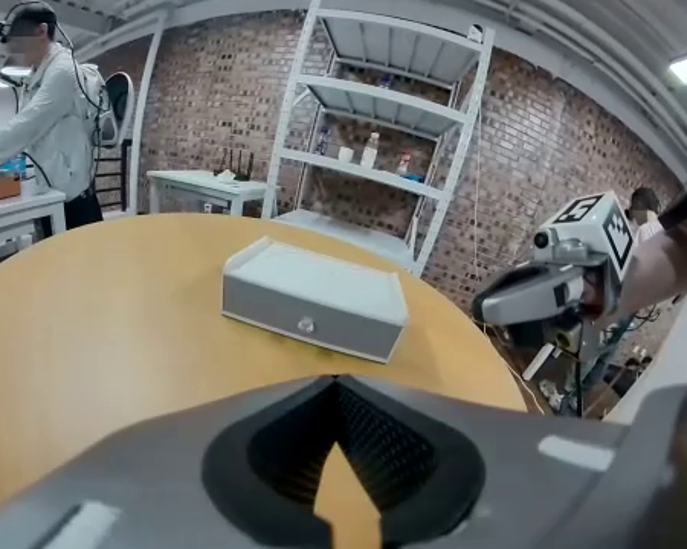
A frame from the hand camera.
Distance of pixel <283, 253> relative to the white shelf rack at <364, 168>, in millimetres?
963 mm
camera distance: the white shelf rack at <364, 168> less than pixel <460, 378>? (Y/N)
N
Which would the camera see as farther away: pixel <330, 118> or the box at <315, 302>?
pixel <330, 118>
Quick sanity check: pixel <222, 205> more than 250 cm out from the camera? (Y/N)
N
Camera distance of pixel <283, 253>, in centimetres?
37.6 cm
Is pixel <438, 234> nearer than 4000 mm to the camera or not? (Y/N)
Y
